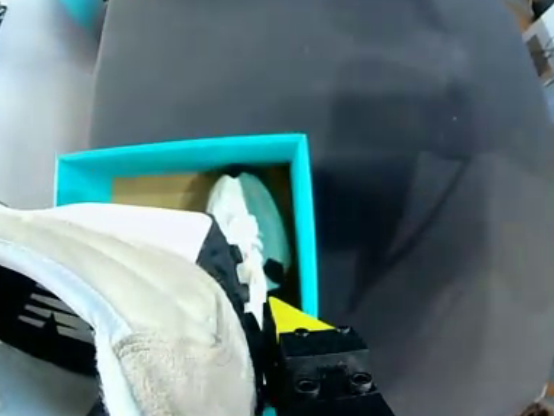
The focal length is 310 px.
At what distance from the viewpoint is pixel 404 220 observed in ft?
1.500

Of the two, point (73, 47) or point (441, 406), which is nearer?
point (441, 406)

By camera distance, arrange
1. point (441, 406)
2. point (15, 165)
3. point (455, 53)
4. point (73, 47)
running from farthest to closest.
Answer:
1. point (73, 47)
2. point (15, 165)
3. point (455, 53)
4. point (441, 406)

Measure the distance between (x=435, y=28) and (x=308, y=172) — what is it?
473mm

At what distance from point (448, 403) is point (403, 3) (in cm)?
79.1

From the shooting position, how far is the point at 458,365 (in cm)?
44.4

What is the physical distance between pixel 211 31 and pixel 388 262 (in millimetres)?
486

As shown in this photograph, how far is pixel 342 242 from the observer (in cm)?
45.1

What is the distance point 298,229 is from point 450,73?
426mm

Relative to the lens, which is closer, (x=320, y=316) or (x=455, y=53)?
(x=320, y=316)

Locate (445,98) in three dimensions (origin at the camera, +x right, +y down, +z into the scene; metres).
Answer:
(0.314, -0.190, 0.477)

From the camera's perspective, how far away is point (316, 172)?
0.457 metres

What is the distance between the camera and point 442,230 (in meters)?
0.459

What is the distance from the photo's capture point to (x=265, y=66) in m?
0.465

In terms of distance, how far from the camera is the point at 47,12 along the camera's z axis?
0.674 meters

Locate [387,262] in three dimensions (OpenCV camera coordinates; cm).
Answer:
(17.2, 8.6, 45.1)

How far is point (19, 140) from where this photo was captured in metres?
0.637
